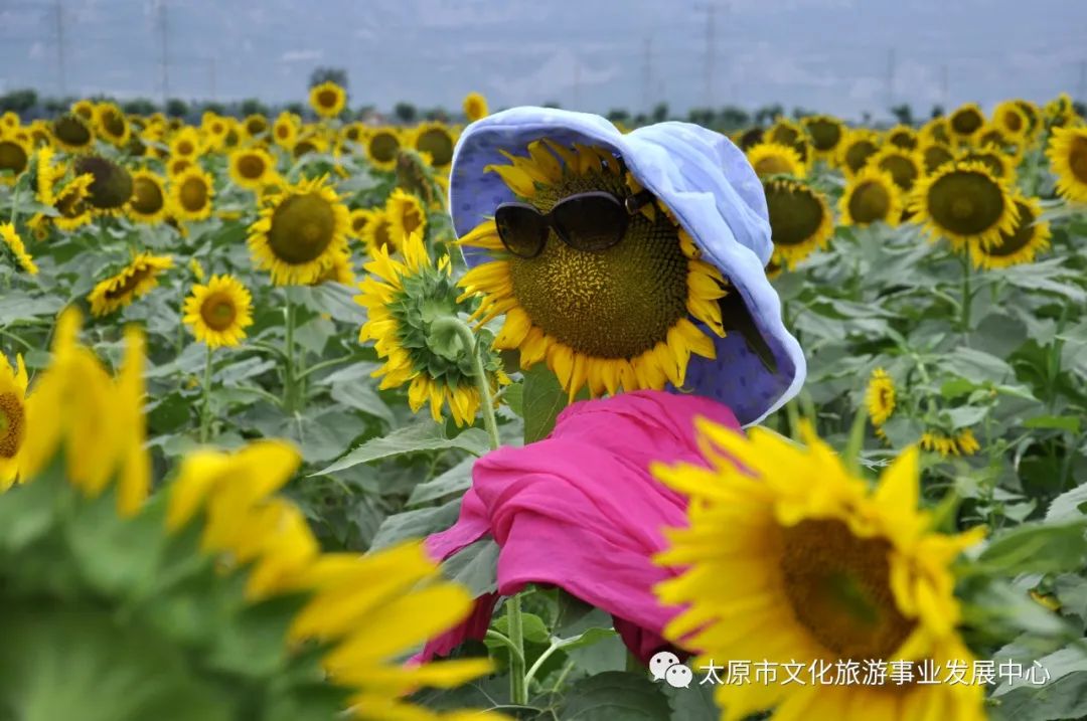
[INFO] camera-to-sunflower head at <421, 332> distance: 5.9 feet
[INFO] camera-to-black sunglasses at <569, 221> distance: 5.5 feet
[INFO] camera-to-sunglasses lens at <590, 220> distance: 5.5 feet
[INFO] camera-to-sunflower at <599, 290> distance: 5.5 feet
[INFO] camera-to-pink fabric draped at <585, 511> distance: 4.9 feet
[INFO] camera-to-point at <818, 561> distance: 3.9 feet
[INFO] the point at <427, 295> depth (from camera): 6.0 feet
